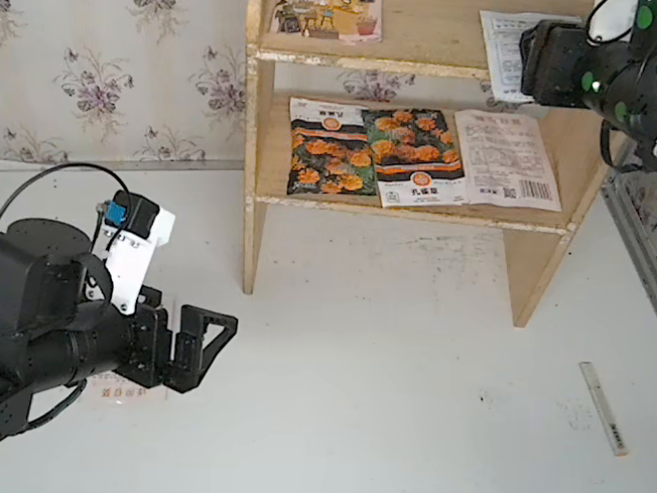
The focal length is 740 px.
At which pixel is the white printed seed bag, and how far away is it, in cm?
(506, 162), 93.1 cm
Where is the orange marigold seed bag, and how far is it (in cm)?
(416, 154), 94.6 cm
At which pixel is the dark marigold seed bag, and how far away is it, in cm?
(333, 150), 94.2 cm
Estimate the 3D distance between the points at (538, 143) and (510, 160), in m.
0.061
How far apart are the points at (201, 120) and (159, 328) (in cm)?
68.7
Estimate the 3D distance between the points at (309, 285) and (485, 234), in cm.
29.2
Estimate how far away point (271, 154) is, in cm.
95.7
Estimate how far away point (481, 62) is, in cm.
72.9
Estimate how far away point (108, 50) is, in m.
1.114
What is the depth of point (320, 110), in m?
0.991
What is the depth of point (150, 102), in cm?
117.3
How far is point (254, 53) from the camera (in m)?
0.744
